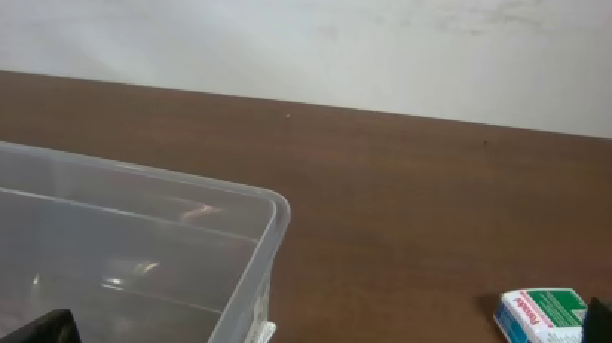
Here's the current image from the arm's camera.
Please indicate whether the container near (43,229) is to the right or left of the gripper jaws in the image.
left
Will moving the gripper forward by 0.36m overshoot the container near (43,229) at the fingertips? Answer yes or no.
yes
